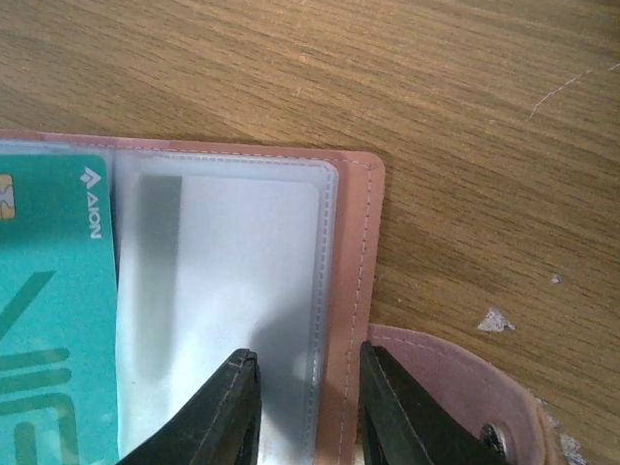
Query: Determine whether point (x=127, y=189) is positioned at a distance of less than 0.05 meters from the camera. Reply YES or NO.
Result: NO
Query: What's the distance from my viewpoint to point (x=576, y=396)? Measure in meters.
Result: 0.087 meters
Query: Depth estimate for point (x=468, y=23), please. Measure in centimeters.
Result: 9.1 centimeters
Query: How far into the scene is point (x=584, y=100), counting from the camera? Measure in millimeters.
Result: 86 millimeters
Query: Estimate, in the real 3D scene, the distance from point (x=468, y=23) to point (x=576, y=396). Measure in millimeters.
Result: 89 millimeters
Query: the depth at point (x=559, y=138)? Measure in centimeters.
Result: 8.7 centimeters
